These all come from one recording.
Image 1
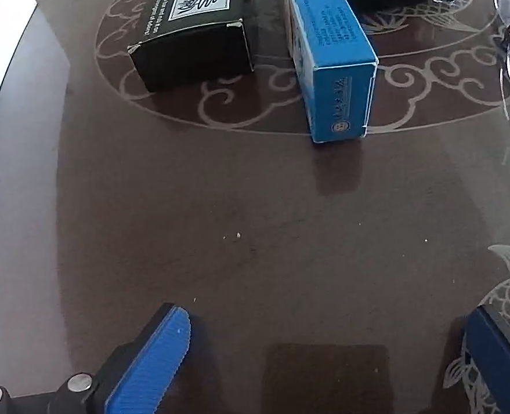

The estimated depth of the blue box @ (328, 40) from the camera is 120 millimetres.
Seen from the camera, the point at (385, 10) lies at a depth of 183 millimetres.
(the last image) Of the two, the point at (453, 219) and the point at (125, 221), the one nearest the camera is the point at (453, 219).
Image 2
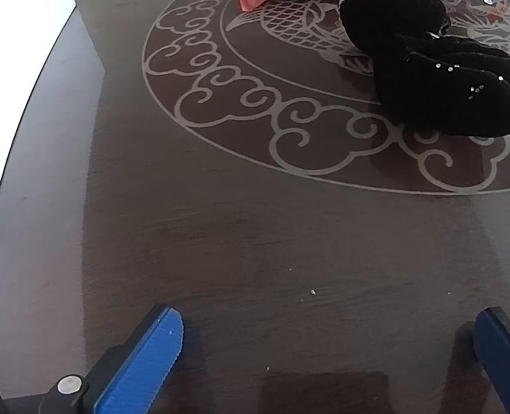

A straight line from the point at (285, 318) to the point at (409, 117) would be 102 millimetres long.
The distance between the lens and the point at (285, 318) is 122 millimetres.
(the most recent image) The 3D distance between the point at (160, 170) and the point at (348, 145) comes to 89 millimetres.
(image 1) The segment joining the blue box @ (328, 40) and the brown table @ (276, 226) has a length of 74 millimetres.
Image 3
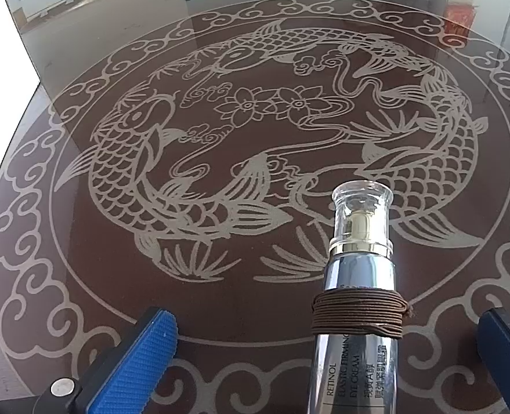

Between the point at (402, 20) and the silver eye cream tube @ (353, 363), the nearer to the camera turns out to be the silver eye cream tube @ (353, 363).
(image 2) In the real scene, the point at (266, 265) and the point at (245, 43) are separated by 151 millimetres, point to point.
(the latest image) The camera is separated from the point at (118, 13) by 354 millimetres.
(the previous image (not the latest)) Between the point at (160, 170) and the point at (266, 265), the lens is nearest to the point at (266, 265).
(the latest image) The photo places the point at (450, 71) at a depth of 199 millimetres.
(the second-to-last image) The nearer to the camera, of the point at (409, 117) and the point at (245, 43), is the point at (409, 117).
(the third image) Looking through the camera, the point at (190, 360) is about 119 millimetres away.
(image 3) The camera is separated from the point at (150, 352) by 104 millimetres.
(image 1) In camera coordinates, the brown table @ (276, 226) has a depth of 140 millimetres.
